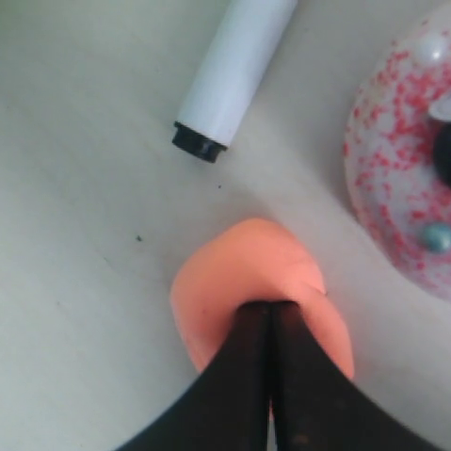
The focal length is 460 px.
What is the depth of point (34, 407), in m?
0.141
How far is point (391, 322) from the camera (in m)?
0.127
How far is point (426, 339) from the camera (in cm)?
12.6
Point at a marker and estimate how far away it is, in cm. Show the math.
Pixel: (233, 70)
Endpoints: (204, 58), (259, 84)
Apparent span = sqrt((259 - 204)**2 + (84 - 58)**2) = 61 px
Actual span ~ 1.5 cm
Distance = focal length * actual span / apparent span = 460 * 1.5 / 61 = 11.3 cm
